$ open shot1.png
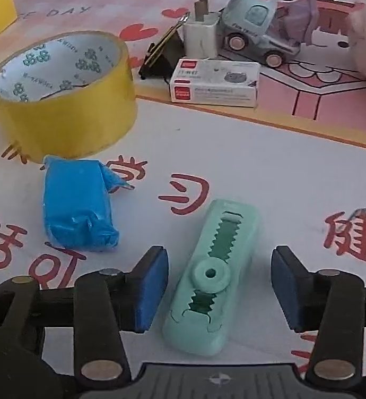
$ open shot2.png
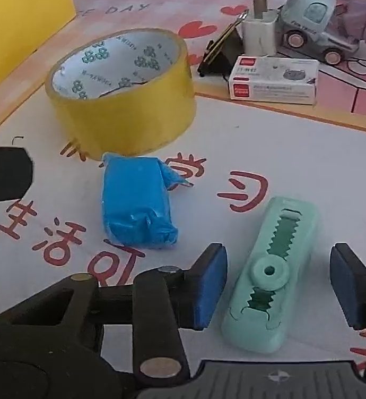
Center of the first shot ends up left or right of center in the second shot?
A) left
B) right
B) right
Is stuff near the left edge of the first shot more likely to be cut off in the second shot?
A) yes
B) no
B) no
